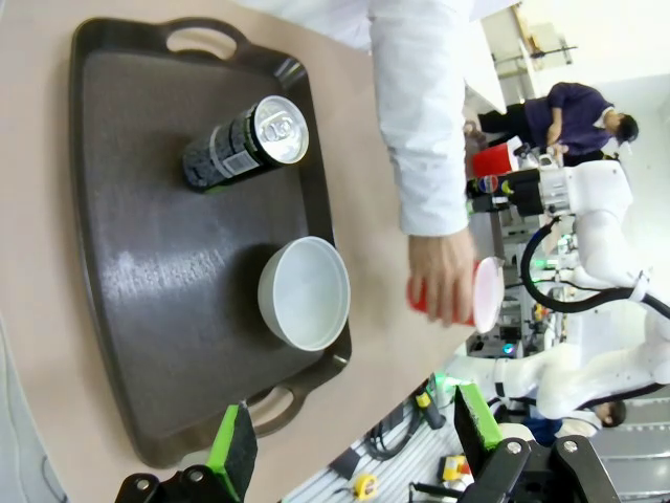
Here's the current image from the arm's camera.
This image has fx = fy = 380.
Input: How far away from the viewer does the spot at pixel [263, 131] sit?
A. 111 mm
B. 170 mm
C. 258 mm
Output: C
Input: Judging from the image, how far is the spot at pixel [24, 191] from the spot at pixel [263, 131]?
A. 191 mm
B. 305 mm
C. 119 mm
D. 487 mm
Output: A
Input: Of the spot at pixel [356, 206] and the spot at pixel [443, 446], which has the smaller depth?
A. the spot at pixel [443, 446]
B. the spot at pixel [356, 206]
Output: B
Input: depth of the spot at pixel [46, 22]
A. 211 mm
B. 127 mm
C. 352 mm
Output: A
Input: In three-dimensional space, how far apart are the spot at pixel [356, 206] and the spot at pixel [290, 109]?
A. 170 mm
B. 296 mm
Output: B
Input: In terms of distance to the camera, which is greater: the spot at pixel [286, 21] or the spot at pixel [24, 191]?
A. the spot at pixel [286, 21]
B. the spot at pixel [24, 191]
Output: A
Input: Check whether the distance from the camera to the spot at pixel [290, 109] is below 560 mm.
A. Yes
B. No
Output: A
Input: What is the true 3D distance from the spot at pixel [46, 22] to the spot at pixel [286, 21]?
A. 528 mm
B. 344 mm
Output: B
